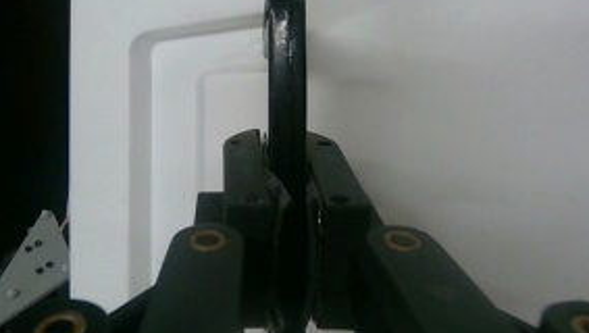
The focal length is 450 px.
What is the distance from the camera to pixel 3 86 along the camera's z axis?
929 millimetres

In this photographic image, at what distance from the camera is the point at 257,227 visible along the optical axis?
0.079 metres

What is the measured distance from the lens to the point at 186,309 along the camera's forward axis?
0.058 meters

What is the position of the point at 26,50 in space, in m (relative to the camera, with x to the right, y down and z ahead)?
(-0.573, -0.246, 0.891)

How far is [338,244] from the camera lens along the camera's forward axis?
7.9 cm

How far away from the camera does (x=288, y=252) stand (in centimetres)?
8.7

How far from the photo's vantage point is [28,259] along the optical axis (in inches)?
11.65

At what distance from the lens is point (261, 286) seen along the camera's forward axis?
81 millimetres

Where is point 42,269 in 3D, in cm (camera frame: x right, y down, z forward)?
(-17.2, 7.1, 29.4)

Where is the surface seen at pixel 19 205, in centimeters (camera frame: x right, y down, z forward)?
(-65.0, 9.3, 100.4)

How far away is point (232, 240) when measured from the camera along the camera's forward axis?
73 mm

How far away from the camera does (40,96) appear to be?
0.913 meters
